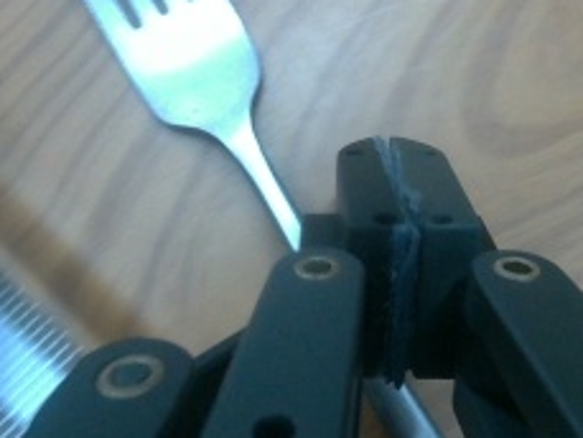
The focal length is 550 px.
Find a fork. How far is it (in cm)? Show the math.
Location: (166, 16)
Opposite edges: (150, 106), (254, 45)
Span in the image = sqrt((254 - 150)^2 + (106 - 45)^2) = 121 px
Physical span ≈ 2.3 cm
Depth = focal length * physical span / span in the image = 550 * 2.3 / 121 = 10.5 cm
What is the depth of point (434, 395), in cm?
10.0
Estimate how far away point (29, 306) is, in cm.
10.5
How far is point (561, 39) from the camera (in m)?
0.115
